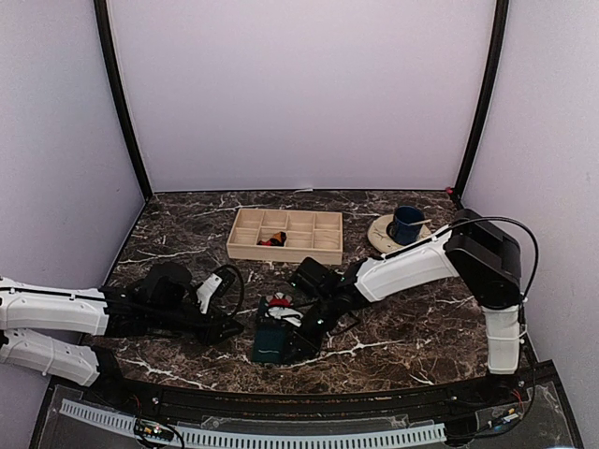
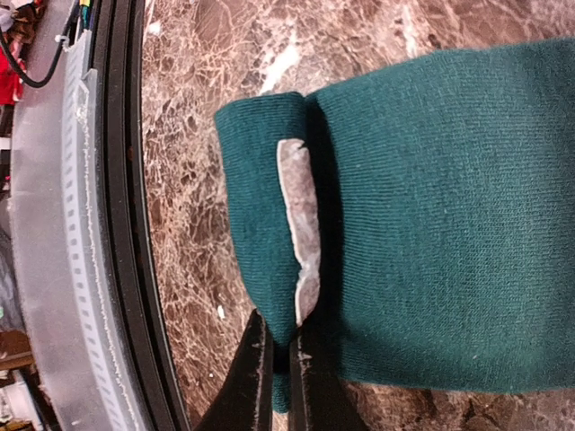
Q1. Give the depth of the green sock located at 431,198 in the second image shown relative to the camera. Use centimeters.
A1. 6.3 centimetres

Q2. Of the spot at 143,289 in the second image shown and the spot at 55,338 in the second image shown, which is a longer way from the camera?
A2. the spot at 55,338 in the second image shown

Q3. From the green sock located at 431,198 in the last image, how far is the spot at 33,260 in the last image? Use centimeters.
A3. 41.9 centimetres

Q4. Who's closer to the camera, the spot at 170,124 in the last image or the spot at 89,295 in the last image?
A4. the spot at 170,124 in the last image

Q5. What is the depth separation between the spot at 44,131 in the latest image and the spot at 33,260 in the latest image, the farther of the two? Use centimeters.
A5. 4.7 centimetres

